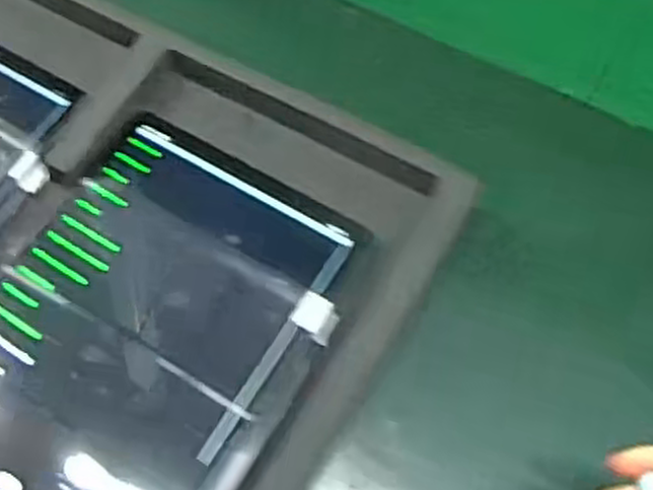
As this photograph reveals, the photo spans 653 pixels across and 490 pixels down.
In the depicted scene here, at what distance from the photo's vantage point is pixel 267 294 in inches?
17.69

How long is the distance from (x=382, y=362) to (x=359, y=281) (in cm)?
4.5

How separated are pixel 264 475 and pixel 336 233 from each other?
137 mm

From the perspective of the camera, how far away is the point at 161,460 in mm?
405

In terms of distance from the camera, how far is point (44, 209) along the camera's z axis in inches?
18.17

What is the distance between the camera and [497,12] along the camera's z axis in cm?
71.8

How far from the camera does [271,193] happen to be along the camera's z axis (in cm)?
48.0

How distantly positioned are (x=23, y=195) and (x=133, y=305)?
10.3cm

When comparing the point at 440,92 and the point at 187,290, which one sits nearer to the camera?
the point at 187,290

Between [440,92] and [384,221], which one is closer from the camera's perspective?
[384,221]

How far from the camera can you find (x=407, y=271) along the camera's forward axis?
45.9 cm

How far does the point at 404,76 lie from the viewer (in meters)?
0.53

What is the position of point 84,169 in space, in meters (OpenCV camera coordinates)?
(-0.146, -0.045, 0.471)

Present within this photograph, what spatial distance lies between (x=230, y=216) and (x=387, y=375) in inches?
4.85

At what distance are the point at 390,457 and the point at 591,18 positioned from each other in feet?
1.52

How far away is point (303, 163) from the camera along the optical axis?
19.29 inches

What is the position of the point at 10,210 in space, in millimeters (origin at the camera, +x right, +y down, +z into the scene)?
(-189, -20, 460)

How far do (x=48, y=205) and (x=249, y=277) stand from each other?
129 mm

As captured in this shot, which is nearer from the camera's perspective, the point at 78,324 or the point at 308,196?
the point at 78,324

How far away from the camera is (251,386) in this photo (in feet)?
1.40

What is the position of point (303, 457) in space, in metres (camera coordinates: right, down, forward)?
(-0.014, 0.107, 0.427)
